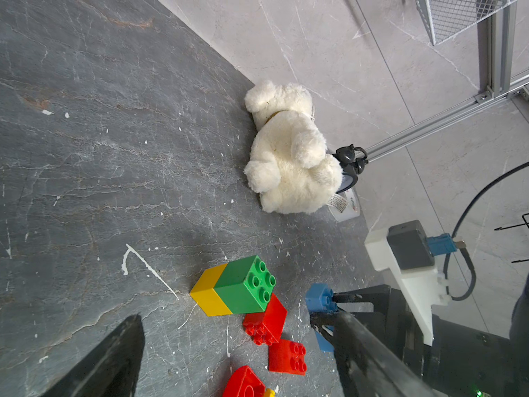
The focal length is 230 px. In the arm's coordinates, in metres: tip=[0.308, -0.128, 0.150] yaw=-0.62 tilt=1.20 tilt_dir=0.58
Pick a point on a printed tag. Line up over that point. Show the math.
Printed tag: at (338, 202)
Where the gripper would land: (115, 345)
Error right in the image ≈ 0.261 m
Error up in the image ≈ 0.190 m
Image right, in the arm's axes = (cos(yaw), sin(yaw)) = (cos(-0.62), sin(-0.62)) = (0.814, -0.581)
Image up, in the arm's axes = (-sin(yaw), cos(yaw)) = (0.581, 0.814)
Move = error right × image right + error up × image up = 0.261 × (0.814, -0.581) + 0.190 × (0.581, 0.814) = (0.323, 0.003) m
New position = tip + move = (0.308, -0.128) + (0.323, 0.003) = (0.631, -0.125) m
Length of the move = √(0.323² + 0.003²) = 0.323 m
Lined up already (within 0.02 m)? 0.323 ≥ 0.02, so no
